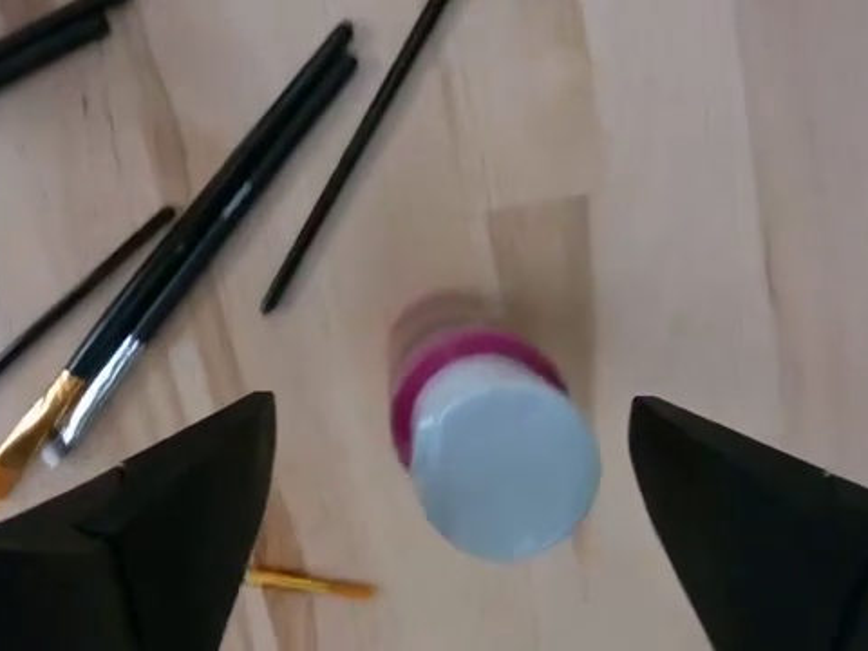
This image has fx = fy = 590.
(1) Which direction and how far sideways to align the fingertips with the magenta bottle located at (490, 443), in m?
Solution: 0.003 metres right
(2) What is the depth value of the magenta bottle located at (490, 443), in m?
Solution: 0.084 metres
